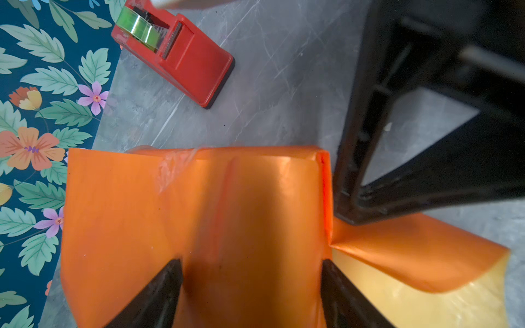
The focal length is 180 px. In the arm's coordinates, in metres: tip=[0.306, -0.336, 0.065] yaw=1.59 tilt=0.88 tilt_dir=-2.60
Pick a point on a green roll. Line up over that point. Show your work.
Green roll: at (132, 23)
Where the gripper would land: (250, 272)
Offset right in the picture ≈ -0.129 m
Offset up in the picture ≈ 0.214 m
Picture right, in the arm's axes = (cos(yaw), sin(yaw)) = (cos(1.59), sin(1.59)) = (-0.019, 1.000)
Picture up, in the arm's axes = (-sin(yaw), cos(yaw)) = (-1.000, -0.019)
Move = offset right × picture right + offset up × picture up = -0.129 × (-0.019, 1.000) + 0.214 × (-1.000, -0.019) = (-0.212, -0.133) m
Goal = tip + move = (0.306, -0.336) + (-0.212, -0.133) = (0.094, -0.469) m
Distance to move = √((-0.212)² + (-0.133)²) = 0.250 m
Lined up before the move (within 0.02 m)? 0.250 ≥ 0.02, so no
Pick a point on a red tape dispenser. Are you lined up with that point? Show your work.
Red tape dispenser: at (194, 49)
Where the gripper would land: (250, 272)
Offset right in the picture ≈ -0.061 m
Offset up in the picture ≈ 0.168 m
Picture right, in the arm's axes = (cos(yaw), sin(yaw)) = (cos(1.59), sin(1.59)) = (-0.019, 1.000)
Picture up, in the arm's axes = (-sin(yaw), cos(yaw)) = (-1.000, -0.019)
Move = offset right × picture right + offset up × picture up = -0.061 × (-0.019, 1.000) + 0.168 × (-1.000, -0.019) = (-0.167, -0.064) m
Goal = tip + move = (0.306, -0.336) + (-0.167, -0.064) = (0.139, -0.400) m
Distance to move = √((-0.167)² + (-0.064)²) = 0.179 m
Lined up (within 0.02 m)? 0.179 ≥ 0.02, so no
